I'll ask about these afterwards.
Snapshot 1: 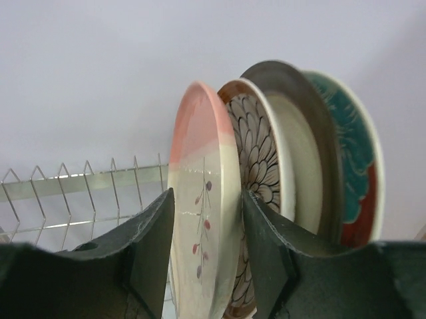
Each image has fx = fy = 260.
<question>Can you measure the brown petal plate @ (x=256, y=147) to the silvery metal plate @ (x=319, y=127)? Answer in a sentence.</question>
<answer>That's roughly 3.0 in.</answer>
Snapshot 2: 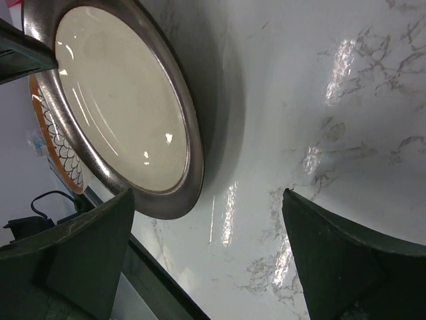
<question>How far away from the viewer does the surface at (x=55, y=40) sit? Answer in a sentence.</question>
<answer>The surface at (x=55, y=40) sits about 9.4 in away.</answer>
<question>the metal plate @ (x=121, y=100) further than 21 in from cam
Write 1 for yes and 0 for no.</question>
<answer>0</answer>
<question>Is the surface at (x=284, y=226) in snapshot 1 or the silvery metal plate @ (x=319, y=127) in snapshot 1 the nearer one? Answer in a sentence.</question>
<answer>It's the surface at (x=284, y=226) in snapshot 1.</answer>
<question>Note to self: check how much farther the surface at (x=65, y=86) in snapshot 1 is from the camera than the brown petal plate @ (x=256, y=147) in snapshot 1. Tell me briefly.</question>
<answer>About 2.9 in.</answer>
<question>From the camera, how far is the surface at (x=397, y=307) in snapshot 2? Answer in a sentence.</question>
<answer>I'd estimate 2.4 in.</answer>
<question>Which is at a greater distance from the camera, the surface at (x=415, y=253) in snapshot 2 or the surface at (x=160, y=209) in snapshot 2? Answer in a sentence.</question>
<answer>The more distant is the surface at (x=160, y=209) in snapshot 2.</answer>
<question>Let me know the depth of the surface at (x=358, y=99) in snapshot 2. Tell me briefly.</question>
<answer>Roughly 4.8 in.</answer>
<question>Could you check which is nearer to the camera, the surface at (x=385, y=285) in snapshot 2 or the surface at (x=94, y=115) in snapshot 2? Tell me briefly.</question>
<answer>Closer: the surface at (x=385, y=285) in snapshot 2</answer>
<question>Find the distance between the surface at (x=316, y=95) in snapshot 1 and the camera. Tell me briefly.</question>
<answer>About 6.4 in.</answer>
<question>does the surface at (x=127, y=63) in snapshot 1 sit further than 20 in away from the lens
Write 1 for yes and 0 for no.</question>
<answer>0</answer>
